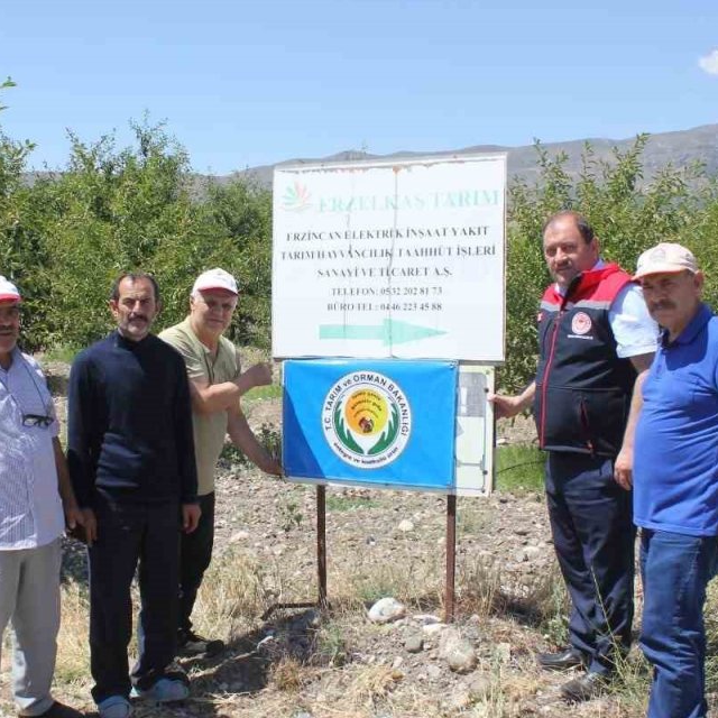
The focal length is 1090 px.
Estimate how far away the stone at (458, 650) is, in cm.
521.5
